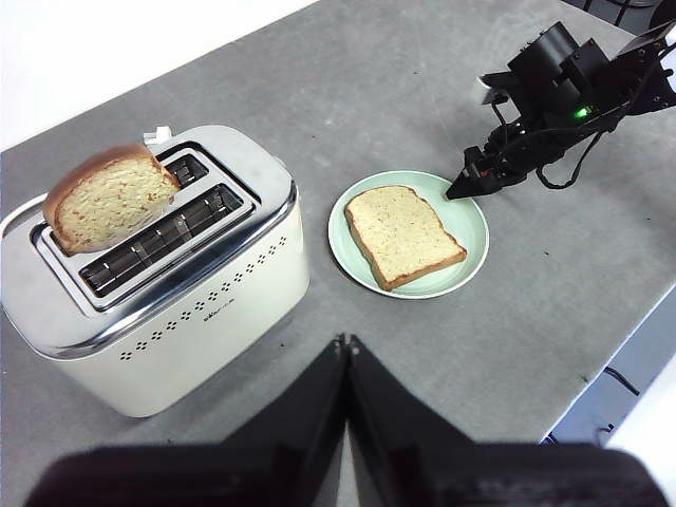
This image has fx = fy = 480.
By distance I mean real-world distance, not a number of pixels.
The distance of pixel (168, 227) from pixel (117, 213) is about 4.2 centimetres.
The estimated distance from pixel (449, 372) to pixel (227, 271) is 27.0 centimetres.
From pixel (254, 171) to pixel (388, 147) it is 33.1 centimetres.
